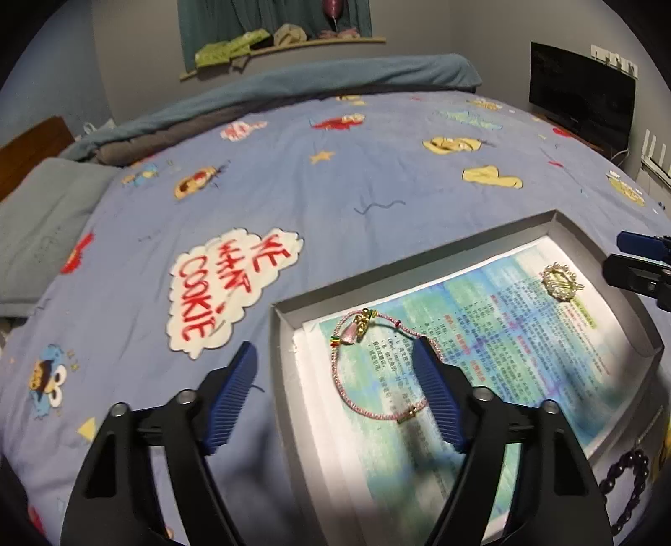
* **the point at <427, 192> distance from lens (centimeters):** 28.6
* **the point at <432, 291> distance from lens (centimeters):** 19.4
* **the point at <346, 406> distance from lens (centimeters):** 15.0
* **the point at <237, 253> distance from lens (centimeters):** 25.4
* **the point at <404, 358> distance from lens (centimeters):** 16.5
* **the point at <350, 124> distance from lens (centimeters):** 51.3
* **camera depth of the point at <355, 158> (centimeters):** 38.0
